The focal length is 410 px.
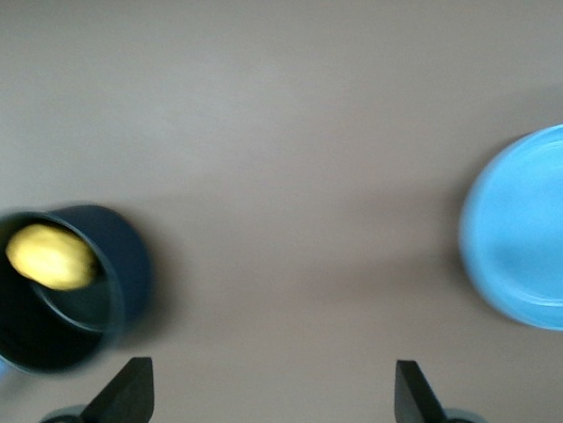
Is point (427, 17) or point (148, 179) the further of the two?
point (148, 179)

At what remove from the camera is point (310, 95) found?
414 mm

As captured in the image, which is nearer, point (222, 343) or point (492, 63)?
point (492, 63)

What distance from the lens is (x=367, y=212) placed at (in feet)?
1.38

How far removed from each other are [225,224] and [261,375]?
0.18 metres

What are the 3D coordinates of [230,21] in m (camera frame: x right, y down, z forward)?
(-0.051, -0.189, 0.416)

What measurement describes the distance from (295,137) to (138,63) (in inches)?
7.18

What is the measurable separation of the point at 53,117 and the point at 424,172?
0.40 metres

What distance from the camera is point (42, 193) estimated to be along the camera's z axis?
0.48 metres

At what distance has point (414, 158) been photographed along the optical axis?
40.4cm

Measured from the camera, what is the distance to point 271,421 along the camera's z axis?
0.48 m

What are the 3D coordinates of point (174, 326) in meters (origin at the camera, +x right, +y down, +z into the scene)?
(-0.124, 0.133, 0.481)

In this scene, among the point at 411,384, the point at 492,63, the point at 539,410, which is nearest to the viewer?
the point at 411,384

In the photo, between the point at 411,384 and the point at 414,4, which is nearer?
the point at 411,384

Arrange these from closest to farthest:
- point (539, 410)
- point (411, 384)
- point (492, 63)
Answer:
point (411, 384) → point (492, 63) → point (539, 410)

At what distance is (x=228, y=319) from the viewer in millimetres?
468

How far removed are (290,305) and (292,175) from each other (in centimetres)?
14.2

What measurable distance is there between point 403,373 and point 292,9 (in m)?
0.37

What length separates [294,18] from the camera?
405mm

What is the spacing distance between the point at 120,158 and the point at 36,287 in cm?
17.7

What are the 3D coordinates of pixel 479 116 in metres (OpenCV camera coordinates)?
(0.191, -0.092, 0.387)

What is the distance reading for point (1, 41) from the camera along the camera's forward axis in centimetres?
46.3

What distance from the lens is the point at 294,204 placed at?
1.424 ft
